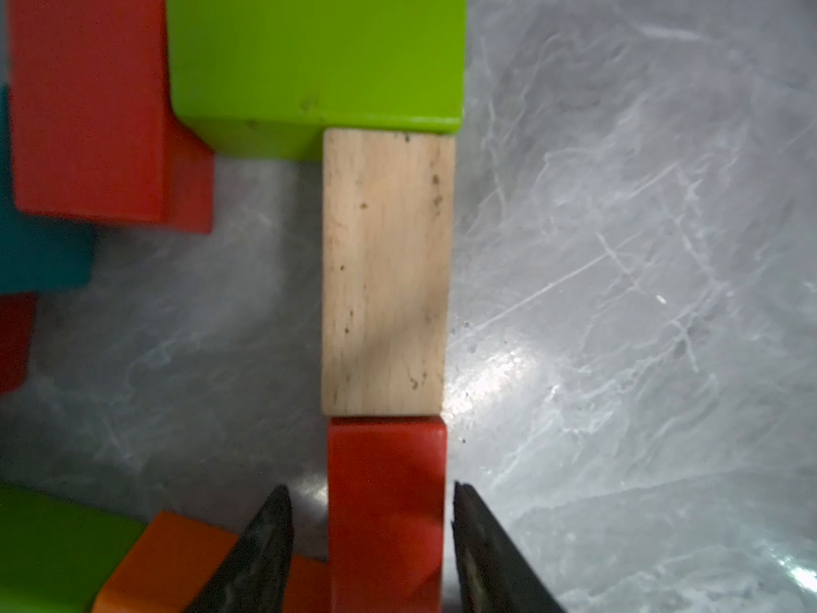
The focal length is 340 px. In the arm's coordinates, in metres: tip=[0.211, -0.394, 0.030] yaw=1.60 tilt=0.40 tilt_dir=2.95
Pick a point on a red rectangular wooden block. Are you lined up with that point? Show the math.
Red rectangular wooden block: pixel (385, 504)
Spot straight below the gripper: (384, 501)
Offset right in the picture ≈ -0.001 m
Offset up in the picture ≈ 0.007 m
Picture right, in the arm's axes = (cos(yaw), sin(yaw)) = (cos(1.60), sin(1.60)) = (-0.029, 1.000)
Picture up, in the arm's axes = (-sin(yaw), cos(yaw)) = (-1.000, -0.029)
Move = offset right · picture right + offset up · picture up = -0.001 · (-0.029, 1.000) + 0.007 · (-1.000, -0.029) = (-0.007, -0.001) m
Goal = tip + move = (0.211, -0.394) + (-0.007, -0.001) = (0.204, -0.395) m
Distance to move = √((-0.007)² + (-0.001)²) = 0.007 m
Lined up (within 0.02 m)? 0.007 < 0.02, so yes
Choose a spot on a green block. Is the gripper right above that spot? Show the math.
Green block: pixel (319, 64)
Spot straight below the gripper: (384, 501)
Offset right in the picture ≈ -0.014 m
Offset up in the picture ≈ 0.099 m
Picture right, in the arm's axes = (cos(yaw), sin(yaw)) = (cos(1.60), sin(1.60)) = (-0.029, 1.000)
Picture up, in the arm's axes = (-sin(yaw), cos(yaw)) = (-1.000, -0.029)
Move = offset right · picture right + offset up · picture up = -0.014 · (-0.029, 1.000) + 0.099 · (-1.000, -0.029) = (-0.099, -0.017) m
Goal = tip + move = (0.211, -0.394) + (-0.099, -0.017) = (0.112, -0.411) m
Distance to move = √((-0.099)² + (-0.017)²) = 0.100 m
Lined up (within 0.02 m)? 0.100 ≥ 0.02, so no
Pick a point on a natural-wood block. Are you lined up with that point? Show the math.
Natural-wood block: pixel (385, 270)
Spot straight below the gripper: (384, 501)
Offset right in the picture ≈ 0.000 m
Offset up in the picture ≈ 0.060 m
Picture right, in the arm's axes = (cos(yaw), sin(yaw)) = (cos(1.60), sin(1.60)) = (-0.029, 1.000)
Picture up, in the arm's axes = (-sin(yaw), cos(yaw)) = (-1.000, -0.029)
Move = offset right · picture right + offset up · picture up = 0.000 · (-0.029, 1.000) + 0.060 · (-1.000, -0.029) = (-0.060, -0.002) m
Goal = tip + move = (0.211, -0.394) + (-0.060, -0.002) = (0.151, -0.396) m
Distance to move = √((-0.060)² + (-0.002)²) = 0.060 m
Lined up (within 0.02 m)? 0.060 ≥ 0.02, so no
